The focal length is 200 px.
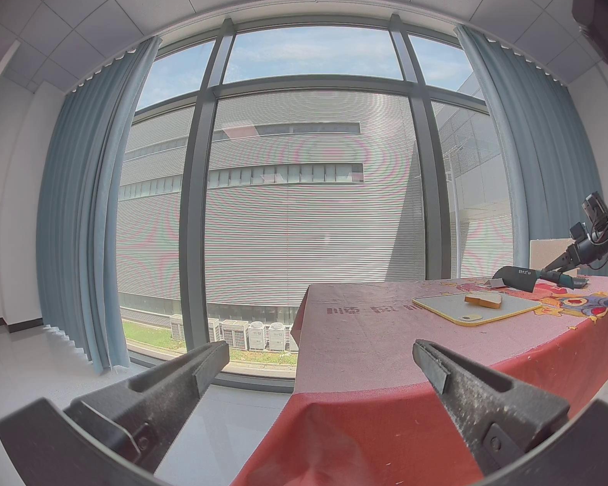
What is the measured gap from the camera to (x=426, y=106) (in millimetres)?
1030

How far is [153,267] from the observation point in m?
1.16

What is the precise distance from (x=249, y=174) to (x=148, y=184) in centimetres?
74.7

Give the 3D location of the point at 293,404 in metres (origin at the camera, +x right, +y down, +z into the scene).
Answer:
(-0.010, 0.134, 0.140)

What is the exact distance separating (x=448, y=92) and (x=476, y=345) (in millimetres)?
1747

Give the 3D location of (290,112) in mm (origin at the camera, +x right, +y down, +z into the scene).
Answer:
(-96, -840, 1173)

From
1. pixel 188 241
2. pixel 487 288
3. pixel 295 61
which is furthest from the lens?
pixel 295 61

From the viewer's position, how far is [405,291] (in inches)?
21.45

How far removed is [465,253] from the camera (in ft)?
3.42

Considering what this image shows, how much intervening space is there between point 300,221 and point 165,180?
3.109ft

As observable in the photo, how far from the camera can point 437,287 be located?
1.846ft

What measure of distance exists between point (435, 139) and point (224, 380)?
1.99 metres

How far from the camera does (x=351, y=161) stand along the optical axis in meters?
1.15

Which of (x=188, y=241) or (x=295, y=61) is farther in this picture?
(x=295, y=61)

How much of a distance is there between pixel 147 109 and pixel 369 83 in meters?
1.61

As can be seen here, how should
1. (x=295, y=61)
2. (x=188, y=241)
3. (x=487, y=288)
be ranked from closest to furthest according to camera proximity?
(x=487, y=288) < (x=188, y=241) < (x=295, y=61)

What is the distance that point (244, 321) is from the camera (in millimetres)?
1187

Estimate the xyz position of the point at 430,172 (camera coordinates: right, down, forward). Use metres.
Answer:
(0.763, -0.436, 1.065)

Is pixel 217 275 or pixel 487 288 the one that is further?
pixel 217 275

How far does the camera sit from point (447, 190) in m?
1.00

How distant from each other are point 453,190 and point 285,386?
1.60 meters

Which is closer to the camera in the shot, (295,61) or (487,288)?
(487,288)

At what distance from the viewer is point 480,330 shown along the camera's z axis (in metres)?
0.23
